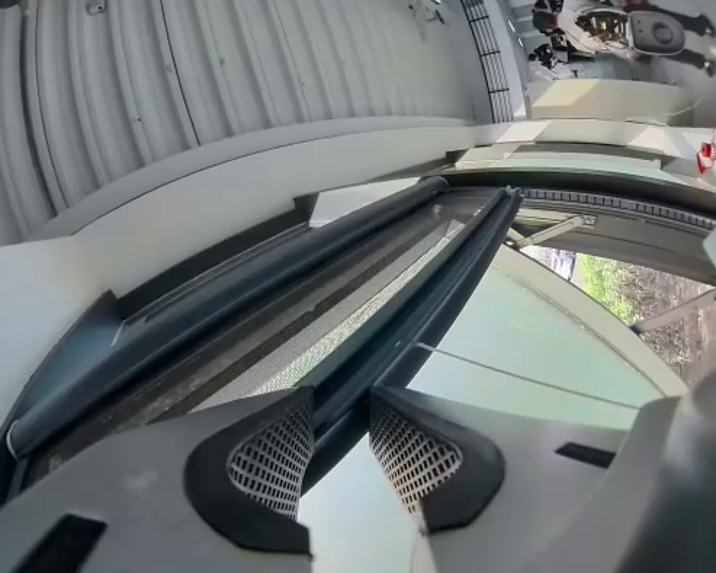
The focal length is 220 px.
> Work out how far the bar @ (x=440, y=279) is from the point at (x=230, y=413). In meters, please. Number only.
0.151
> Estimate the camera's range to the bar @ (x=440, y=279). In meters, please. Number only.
0.158
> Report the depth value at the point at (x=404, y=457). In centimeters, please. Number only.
8.3
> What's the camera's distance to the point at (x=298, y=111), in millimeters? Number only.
1121
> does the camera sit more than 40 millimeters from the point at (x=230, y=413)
yes
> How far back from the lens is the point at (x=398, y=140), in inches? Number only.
53.7
